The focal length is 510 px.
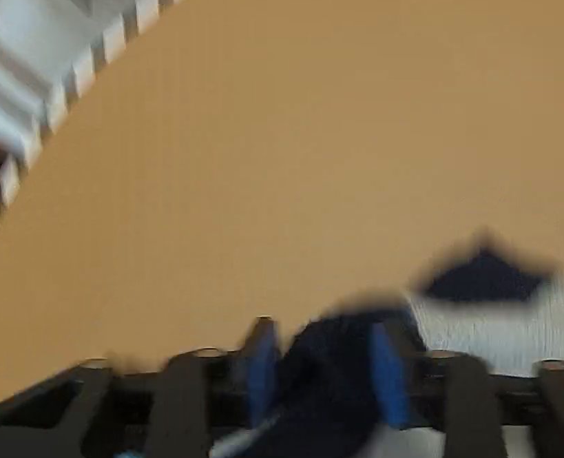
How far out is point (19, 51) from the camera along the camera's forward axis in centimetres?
93.8

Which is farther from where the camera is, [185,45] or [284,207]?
[185,45]

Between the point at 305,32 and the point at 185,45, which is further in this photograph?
the point at 185,45

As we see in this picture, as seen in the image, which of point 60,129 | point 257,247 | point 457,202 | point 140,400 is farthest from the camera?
point 60,129

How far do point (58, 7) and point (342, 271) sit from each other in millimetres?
940

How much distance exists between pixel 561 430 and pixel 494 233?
16.3cm

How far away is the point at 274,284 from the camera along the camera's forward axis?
0.865ft

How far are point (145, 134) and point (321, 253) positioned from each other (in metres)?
0.18

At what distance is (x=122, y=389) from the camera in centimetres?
8.6

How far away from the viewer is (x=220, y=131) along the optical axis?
32.7cm

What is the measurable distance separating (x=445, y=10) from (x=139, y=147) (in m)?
0.23

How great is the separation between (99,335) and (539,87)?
29.8 cm

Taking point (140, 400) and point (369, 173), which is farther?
point (369, 173)

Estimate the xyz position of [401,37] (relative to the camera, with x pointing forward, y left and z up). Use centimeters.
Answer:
(28.2, -6.9, 11.3)

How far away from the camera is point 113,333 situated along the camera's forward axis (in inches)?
12.17

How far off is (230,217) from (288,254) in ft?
0.16

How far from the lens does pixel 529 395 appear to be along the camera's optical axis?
80 millimetres

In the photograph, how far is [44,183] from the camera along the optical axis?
0.42 m

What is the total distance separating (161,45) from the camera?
1.335ft

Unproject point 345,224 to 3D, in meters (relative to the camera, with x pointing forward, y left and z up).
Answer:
(0.256, -0.032, 0.002)

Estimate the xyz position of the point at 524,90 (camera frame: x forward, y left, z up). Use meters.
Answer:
(0.231, -0.121, 0.069)

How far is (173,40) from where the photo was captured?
0.40 m

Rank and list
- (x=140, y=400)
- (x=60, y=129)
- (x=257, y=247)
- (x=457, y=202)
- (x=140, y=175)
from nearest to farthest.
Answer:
(x=140, y=400)
(x=457, y=202)
(x=257, y=247)
(x=140, y=175)
(x=60, y=129)
